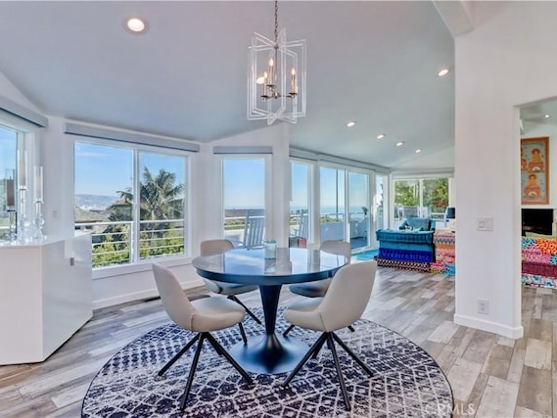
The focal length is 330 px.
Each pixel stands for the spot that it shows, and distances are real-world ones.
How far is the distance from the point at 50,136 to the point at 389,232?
5.28 m

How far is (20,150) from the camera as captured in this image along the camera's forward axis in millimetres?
3254

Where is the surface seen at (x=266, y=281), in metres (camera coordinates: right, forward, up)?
(-0.07, 2.02, -0.45)

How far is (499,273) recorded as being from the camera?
2979 mm

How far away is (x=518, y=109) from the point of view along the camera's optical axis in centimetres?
292

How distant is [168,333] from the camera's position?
119 inches

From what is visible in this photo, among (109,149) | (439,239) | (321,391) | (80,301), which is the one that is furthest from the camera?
(439,239)

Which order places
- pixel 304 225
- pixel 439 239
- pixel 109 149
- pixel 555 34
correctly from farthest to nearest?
1. pixel 304 225
2. pixel 439 239
3. pixel 109 149
4. pixel 555 34

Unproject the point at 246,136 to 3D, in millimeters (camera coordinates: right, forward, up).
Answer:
(-486, 4901, 1091)

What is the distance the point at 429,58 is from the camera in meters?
3.89

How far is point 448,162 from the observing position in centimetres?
892

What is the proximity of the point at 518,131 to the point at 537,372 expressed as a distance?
78.3 inches

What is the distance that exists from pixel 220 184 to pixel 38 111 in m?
2.31

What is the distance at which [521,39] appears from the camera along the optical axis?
2816 mm

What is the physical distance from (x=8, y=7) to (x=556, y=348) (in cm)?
490

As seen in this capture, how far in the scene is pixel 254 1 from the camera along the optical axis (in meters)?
2.57

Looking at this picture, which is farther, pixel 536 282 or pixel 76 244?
pixel 536 282

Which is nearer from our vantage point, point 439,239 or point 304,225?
point 439,239

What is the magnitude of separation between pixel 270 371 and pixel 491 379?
1.50 metres

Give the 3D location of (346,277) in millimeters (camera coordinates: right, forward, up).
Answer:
(417, 2004, -422)

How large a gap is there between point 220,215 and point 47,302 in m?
2.59

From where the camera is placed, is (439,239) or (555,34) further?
(439,239)

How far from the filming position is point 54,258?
2.74 m
